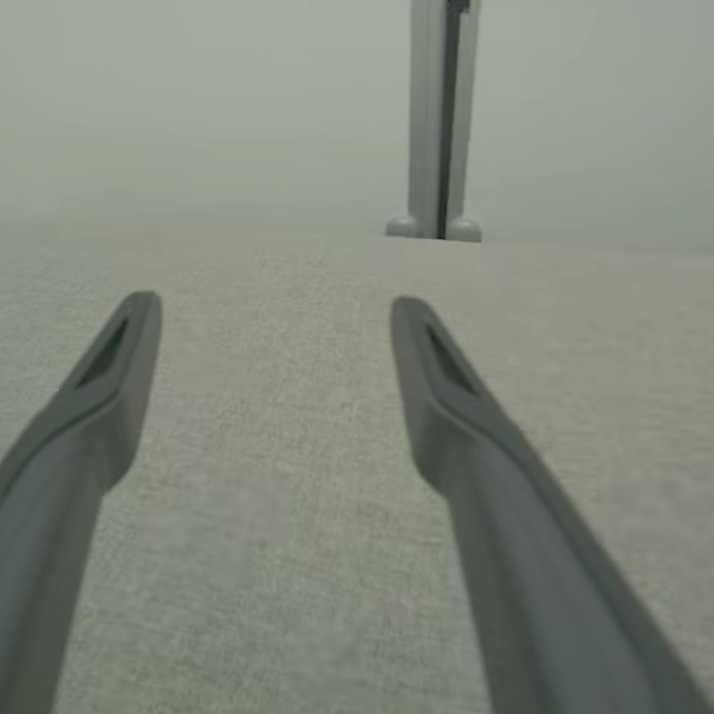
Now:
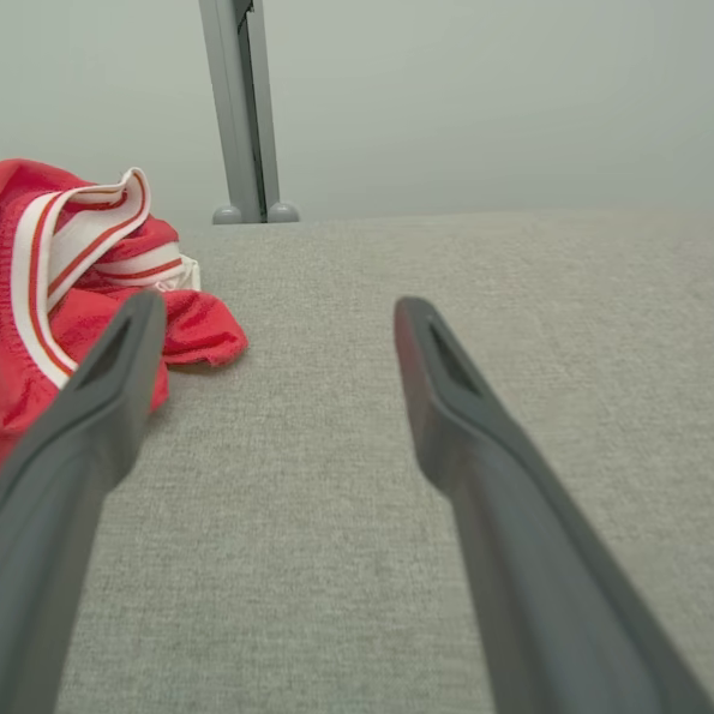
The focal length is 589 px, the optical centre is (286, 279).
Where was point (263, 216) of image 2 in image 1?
[441, 231]
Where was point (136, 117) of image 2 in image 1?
[325, 115]
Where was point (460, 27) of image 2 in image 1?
[706, 42]
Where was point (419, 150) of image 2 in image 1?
[632, 176]
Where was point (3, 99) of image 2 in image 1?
[197, 88]
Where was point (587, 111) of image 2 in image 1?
out of view
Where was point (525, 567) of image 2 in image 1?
on the gripper
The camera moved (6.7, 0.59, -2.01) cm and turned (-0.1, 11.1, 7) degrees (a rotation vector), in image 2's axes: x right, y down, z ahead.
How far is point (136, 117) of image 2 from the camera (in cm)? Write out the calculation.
Match in image 1: (325, 115)
Lens distortion: small
With the camera's turn undone = (325, 115) rotated by (0.1, -11.1, -7) degrees = (190, 116)
Shift in x = 190 − 136 = 54 px
Pixels from centre = 190 − 286 = -96 px
Depth = (focal length × move right − pixels from centre × move ahead) ÷ shift = (589 × 6.7 − (-96) × (-2.01)) ÷ 54 = (3946.3 − 192.96) ÷ 54 = 3753.34 ÷ 54 = 69.5 cm
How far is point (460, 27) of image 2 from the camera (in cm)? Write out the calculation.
Match in image 1: (706, 42)
Lens distortion: too large to triangulate
Estimated depth ≈ 61.2 cm
